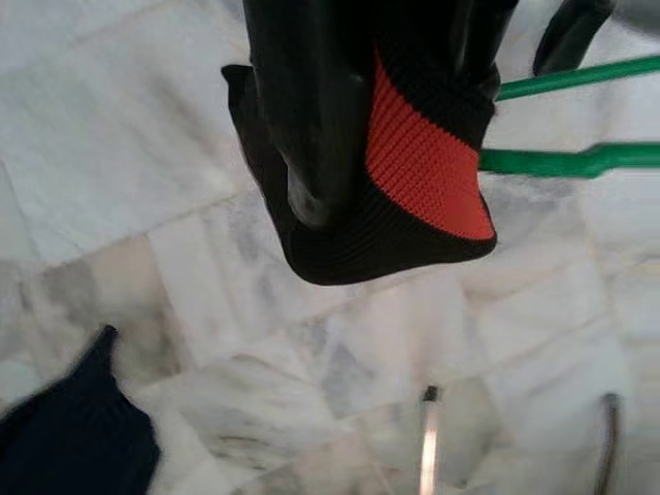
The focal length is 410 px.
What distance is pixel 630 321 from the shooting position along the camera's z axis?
32.23 inches

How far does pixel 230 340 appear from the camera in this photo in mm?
833

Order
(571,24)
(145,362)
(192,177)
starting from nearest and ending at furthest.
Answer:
(571,24), (192,177), (145,362)

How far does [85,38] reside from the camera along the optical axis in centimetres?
64.9

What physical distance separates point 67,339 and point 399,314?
2.237 feet

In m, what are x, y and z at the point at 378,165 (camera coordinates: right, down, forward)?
(0.007, -0.013, 0.062)

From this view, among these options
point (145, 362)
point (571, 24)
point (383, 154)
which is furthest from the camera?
point (145, 362)

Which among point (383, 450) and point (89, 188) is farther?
point (383, 450)

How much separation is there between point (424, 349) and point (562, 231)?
345 millimetres

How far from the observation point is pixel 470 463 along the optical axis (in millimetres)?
941

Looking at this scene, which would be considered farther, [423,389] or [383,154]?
[423,389]

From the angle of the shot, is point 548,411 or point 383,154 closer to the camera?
point 383,154

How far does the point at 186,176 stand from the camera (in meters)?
0.721

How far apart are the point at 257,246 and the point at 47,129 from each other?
406mm

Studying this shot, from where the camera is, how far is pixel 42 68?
666 millimetres

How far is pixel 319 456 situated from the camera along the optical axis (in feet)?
3.049

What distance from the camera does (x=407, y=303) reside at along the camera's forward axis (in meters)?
0.802

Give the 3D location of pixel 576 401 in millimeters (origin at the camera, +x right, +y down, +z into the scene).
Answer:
(535, 318, 885)

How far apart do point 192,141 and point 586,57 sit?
65.6 cm

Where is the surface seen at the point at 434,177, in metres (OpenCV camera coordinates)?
(0.016, -0.012, 0.062)

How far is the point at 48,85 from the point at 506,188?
0.799 m

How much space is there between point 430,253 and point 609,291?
89.7cm

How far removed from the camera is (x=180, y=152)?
2.316 feet
